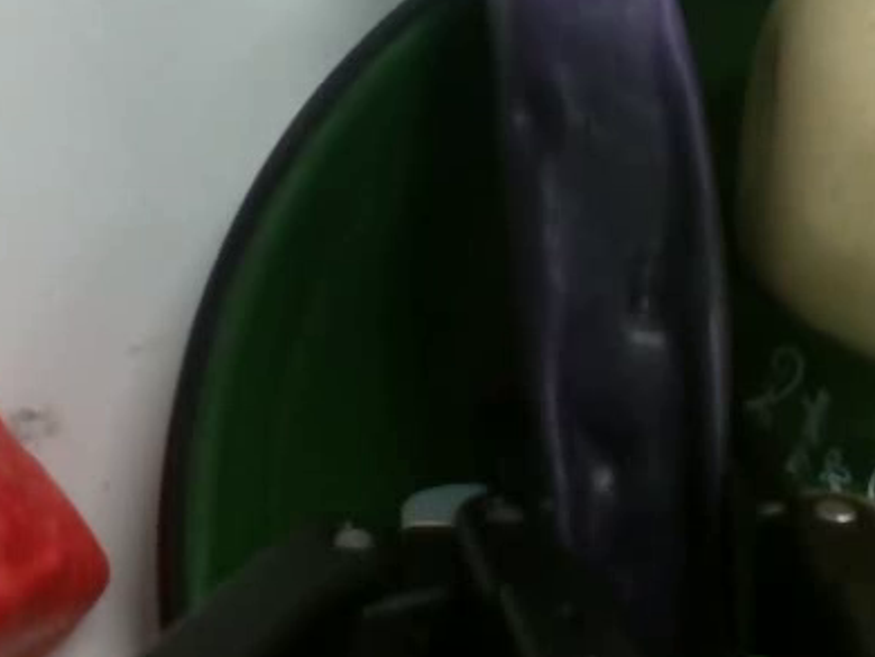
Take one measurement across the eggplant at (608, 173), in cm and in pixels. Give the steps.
Real size ≈ 2.4 cm
Edges: (509, 184), (709, 162)
Size in the image = √((709 - 509)² + (184 - 162)²) = 201 px
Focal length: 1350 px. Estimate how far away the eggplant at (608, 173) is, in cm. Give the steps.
Distance = focal length · real size / size in the image = 1350 · 2.4 / 201 = 16.1 cm
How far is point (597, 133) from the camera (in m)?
0.158
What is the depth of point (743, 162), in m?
0.205
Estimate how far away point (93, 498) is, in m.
0.224
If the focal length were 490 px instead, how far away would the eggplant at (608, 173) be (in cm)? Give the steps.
Distance = focal length · real size / size in the image = 490 · 2.4 / 201 = 5.9 cm
